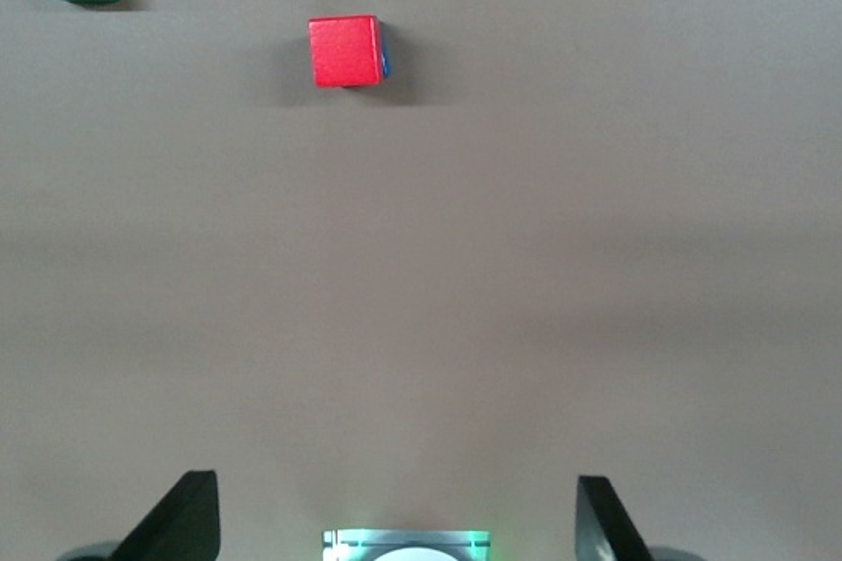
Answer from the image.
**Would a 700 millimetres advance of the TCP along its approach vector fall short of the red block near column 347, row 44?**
no

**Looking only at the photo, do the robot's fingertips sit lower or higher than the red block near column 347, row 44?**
lower

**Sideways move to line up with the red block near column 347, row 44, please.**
left by 59 millimetres

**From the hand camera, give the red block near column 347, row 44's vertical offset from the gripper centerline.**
up by 193 millimetres

